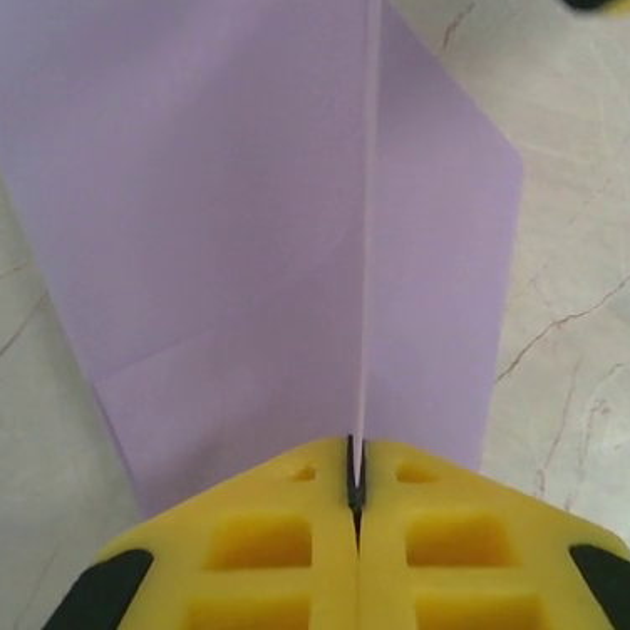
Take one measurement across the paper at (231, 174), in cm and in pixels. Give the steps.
True size ≈ 9.4 cm
Endpoints: (35, 255), (452, 85)
Size in pixels = √((452 - 35)² + (255 - 85)²) = 450 px
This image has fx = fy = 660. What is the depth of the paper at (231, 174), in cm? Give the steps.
Distance = focal length × true size / size in pixels = 660 × 9.4 / 450 = 13.8 cm
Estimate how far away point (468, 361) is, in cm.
12.1
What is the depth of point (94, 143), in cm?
13.5
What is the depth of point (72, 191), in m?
0.130
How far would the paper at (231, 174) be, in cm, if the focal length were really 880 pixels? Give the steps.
Distance = focal length × true size / size in pixels = 880 × 9.4 / 450 = 18.4 cm
